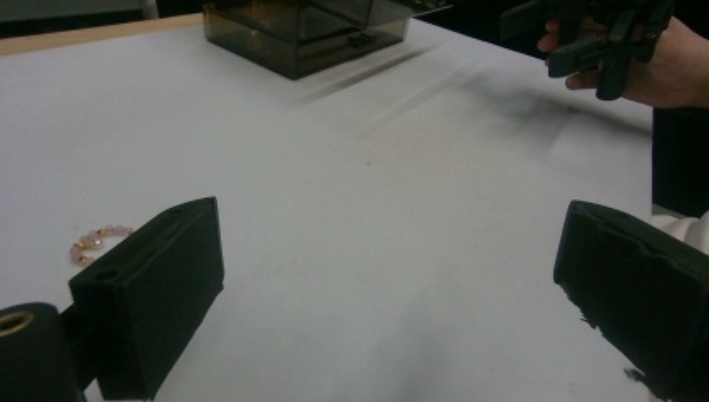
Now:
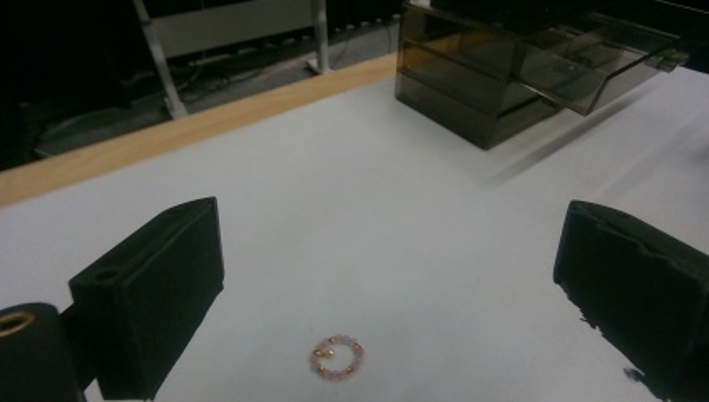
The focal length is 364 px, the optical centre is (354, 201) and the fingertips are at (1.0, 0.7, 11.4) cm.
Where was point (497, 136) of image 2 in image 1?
[304, 68]
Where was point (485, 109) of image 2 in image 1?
[287, 38]
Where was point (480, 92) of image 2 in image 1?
[280, 20]
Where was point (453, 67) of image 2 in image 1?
out of view
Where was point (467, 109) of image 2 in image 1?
[272, 40]
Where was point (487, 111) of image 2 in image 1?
[288, 39]
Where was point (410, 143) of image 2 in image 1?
[219, 75]
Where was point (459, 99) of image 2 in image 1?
[263, 31]
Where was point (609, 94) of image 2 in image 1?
[380, 13]
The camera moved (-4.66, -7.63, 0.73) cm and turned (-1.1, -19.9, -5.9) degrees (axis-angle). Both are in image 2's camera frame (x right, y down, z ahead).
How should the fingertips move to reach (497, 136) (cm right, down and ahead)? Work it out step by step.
Match in image 1: (304, 68)
Lens distortion: small
With the camera's turn undone = (304, 68) rotated by (1.1, 19.9, 5.9) degrees = (447, 59)
Disparity in y = 59 − 136 = -77 px
Pixels from centre = 59 − 201 = -142 px
Depth = (focal length × move down − pixels from centre × move ahead) / disparity = (364 × (-7.63) − (-142) × 0.73) / (-77) = (-2777.32 − (-103.66)) / (-77) = -2673.66 / (-77) = 34.7 cm
Right of the camera = (x − centre x) × depth / focal length = (497 − 354) × 34.7 / 364 = 13.6 cm
Down from the camera = (y − centre y) × depth / focal length = (136 − 201) × 34.7 / 364 = -6.2 cm
Offset = (right, down, depth) − fingertips = (13.6, -6.2, 34.7) − (1.0, 0.7, 11.4) = (12.6, -6.9, 23.3) cm
Would closing now pinch that exact spot? no
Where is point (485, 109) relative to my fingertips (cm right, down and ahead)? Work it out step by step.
Match in image 1: (287, 38)
Lens distortion: small
With the camera's turn undone = (287, 38) rotated by (1.1, 19.9, 5.9) degrees = (432, 29)
Disparity in y = 29 − 109 = -80 px
Pixels from centre = 29 − 201 = -172 px
Depth = (focal length × move down − pixels from centre × move ahead) / disparity = (364 × (-7.63) − (-172) × 0.73) / (-80) = (-2777.32 − (-125.56)) / (-80) = -2651.76 / (-80) = 33.1 cm
Right of the camera = (x − centre x) × depth / focal length = (485 − 354) × 33.1 / 364 = 11.9 cm
Down from the camera = (y − centre y) × depth / focal length = (109 − 201) × 33.1 / 364 = -8.4 cm
Offset = (right, down, depth) − fingertips = (11.9, -8.4, 33.1) − (1.0, 0.7, 11.4) = (10.9, -9.1, 21.7) cm
Would closing now pinch that exact spot? no
